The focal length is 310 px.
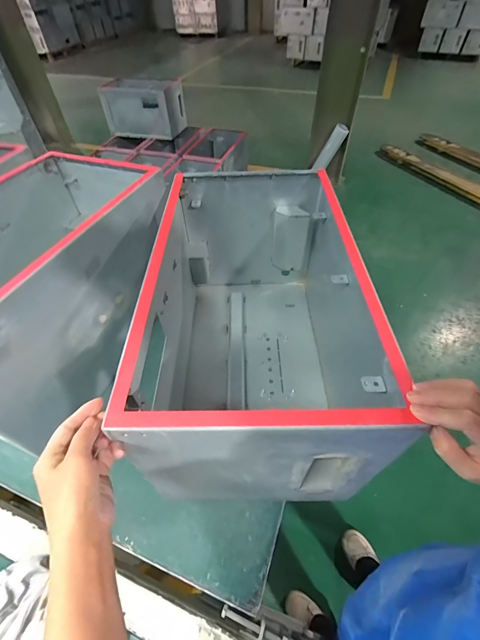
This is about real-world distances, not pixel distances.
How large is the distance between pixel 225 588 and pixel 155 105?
8.515 feet

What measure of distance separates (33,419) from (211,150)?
8.254ft

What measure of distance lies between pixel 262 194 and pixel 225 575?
0.684 meters

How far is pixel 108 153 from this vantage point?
7.485 ft

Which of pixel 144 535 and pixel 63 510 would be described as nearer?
pixel 63 510

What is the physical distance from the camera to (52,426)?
520 millimetres

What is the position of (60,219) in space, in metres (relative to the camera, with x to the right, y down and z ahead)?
(-0.466, -0.263, 0.803)

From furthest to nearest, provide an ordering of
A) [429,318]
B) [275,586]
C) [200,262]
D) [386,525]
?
[429,318], [386,525], [275,586], [200,262]

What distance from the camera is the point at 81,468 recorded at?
252mm

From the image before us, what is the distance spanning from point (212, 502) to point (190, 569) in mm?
91

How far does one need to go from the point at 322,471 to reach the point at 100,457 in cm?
27.2

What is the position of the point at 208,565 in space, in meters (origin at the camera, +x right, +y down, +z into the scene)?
(-0.048, 0.366, 0.464)

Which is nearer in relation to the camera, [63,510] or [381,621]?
[63,510]

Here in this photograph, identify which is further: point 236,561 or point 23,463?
point 23,463

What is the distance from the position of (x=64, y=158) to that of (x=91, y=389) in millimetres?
532

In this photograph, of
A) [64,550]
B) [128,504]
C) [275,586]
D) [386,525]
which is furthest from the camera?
[386,525]

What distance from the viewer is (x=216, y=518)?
0.503m

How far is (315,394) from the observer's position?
0.635 metres

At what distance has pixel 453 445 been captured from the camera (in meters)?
0.288

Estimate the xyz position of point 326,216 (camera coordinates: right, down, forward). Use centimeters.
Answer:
(16.8, -20.2, 60.5)

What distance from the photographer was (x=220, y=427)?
0.937 feet

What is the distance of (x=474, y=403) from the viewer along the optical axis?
27.3 centimetres

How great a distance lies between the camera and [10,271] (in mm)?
695
